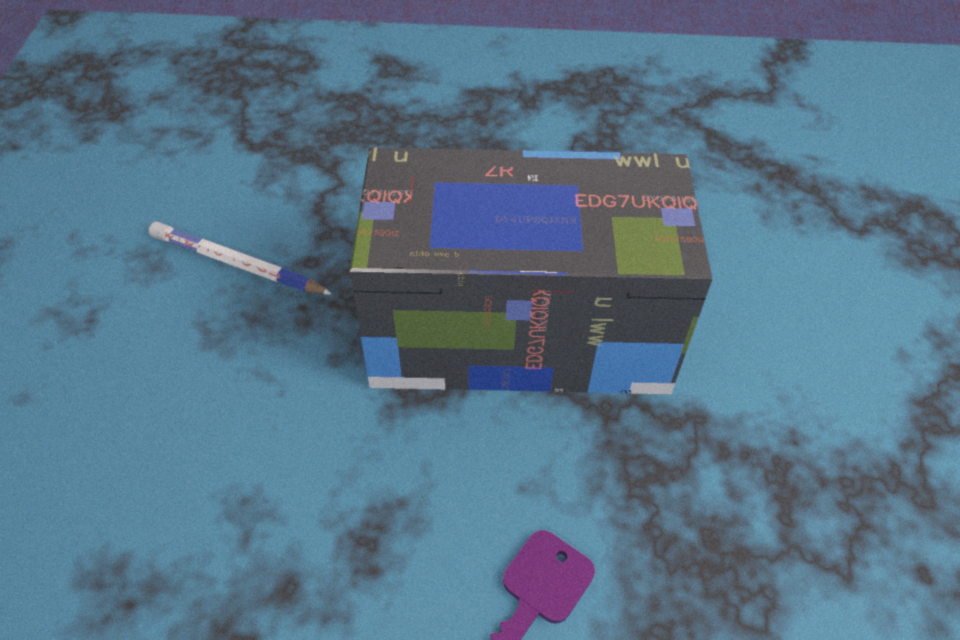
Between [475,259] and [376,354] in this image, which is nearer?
[475,259]

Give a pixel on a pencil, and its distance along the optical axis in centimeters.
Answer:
(235, 258), 35.6 centimeters

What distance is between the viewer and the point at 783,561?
28.1 centimetres

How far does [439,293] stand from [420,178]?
0.047 m

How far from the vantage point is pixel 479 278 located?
269 mm

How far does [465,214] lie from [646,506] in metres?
0.123

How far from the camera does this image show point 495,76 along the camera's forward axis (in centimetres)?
45.0

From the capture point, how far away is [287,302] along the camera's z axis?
1.148 feet

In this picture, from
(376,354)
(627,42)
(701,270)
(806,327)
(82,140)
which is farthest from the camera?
(627,42)

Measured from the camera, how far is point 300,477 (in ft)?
0.981

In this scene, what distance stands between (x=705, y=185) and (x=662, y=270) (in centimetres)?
14.7

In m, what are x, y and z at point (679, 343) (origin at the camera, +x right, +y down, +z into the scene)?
(0.072, 0.009, 0.296)

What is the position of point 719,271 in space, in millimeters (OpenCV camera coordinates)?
(107, -22, 364)

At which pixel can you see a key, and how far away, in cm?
(544,583), 27.2 cm

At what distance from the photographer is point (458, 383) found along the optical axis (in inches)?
12.56

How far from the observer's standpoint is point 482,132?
0.421 meters

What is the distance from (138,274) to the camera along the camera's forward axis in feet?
1.177

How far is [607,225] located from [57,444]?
22.0cm

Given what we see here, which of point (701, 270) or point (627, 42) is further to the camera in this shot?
point (627, 42)
